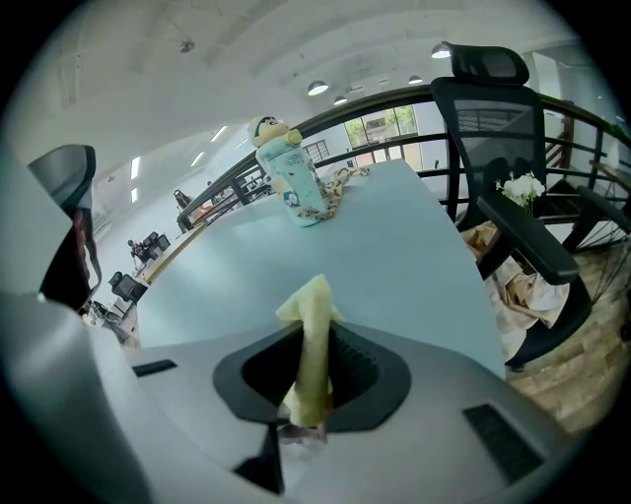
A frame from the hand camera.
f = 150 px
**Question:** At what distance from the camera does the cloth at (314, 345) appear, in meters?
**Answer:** The depth is 0.086 meters.

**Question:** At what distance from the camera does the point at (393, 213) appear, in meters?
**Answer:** The depth is 0.227 meters.

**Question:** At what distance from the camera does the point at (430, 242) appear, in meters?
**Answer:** The depth is 0.153 meters.

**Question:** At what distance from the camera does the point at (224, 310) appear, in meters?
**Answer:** The depth is 0.194 meters.

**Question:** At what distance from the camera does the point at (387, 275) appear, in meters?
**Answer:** The depth is 0.147 meters.

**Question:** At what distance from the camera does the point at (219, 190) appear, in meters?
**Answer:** The depth is 1.090 meters.

